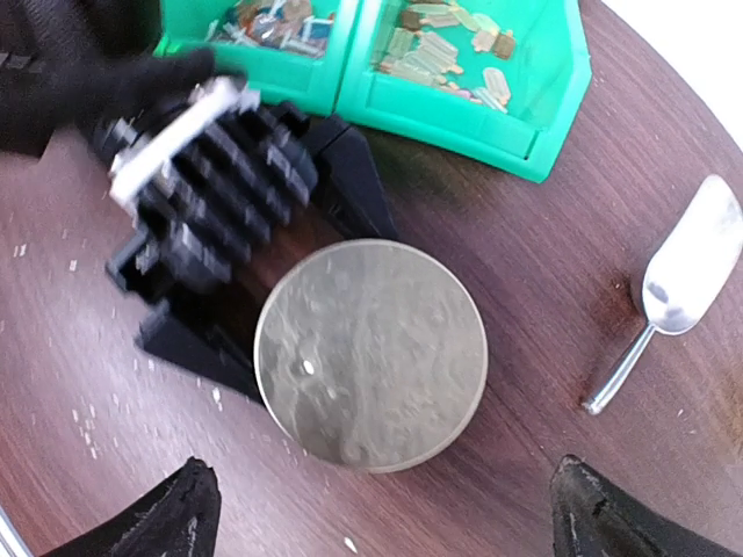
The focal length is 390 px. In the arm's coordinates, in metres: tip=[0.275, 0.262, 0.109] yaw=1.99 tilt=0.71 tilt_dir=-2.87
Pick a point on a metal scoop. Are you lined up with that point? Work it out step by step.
Metal scoop: pixel (698, 252)
Spot straight below the gripper: (372, 465)
Gap right in the picture ≈ 0.200 m
Gap up in the picture ≈ 0.089 m
Picture right, in the arm's axes = (cos(yaw), sin(yaw)) = (cos(1.99), sin(1.99)) = (-0.407, 0.913)
Picture up, in the arm's axes = (-sin(yaw), cos(yaw)) = (-0.913, -0.407)
Move = gap right · picture right + gap up · picture up = 0.200 · (-0.407, 0.913) + 0.089 · (-0.913, -0.407) = (-0.163, 0.146) m
New position = tip + move = (0.275, 0.262) + (-0.163, 0.146) = (0.112, 0.408) m
Distance to move = √((-0.163)² + 0.146²) = 0.219 m
Lined up (within 0.02 m)? 0.219 ≥ 0.02, so no
